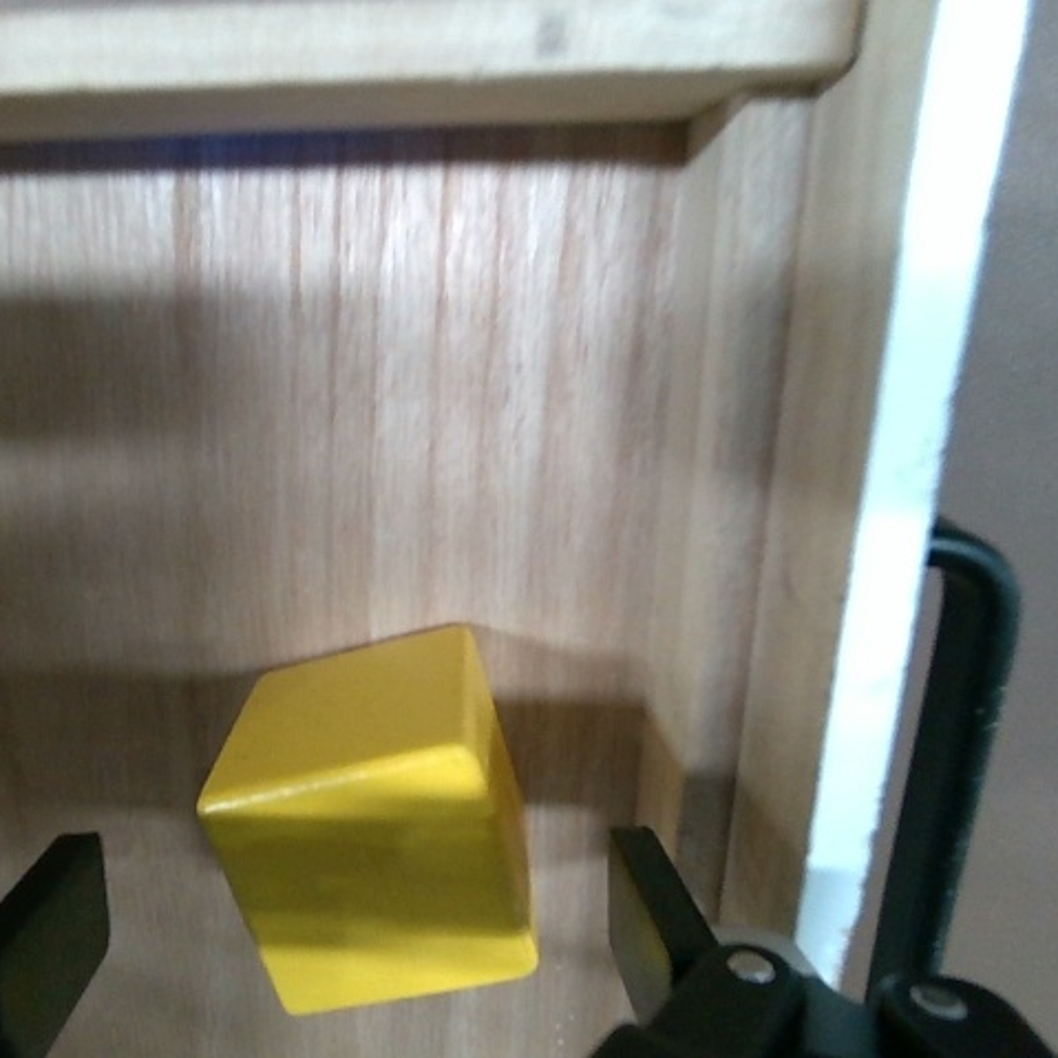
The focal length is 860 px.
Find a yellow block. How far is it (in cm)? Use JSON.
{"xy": [376, 820], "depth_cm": 14.2}
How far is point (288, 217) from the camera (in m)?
0.159
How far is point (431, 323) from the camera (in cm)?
16.4
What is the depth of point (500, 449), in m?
0.172
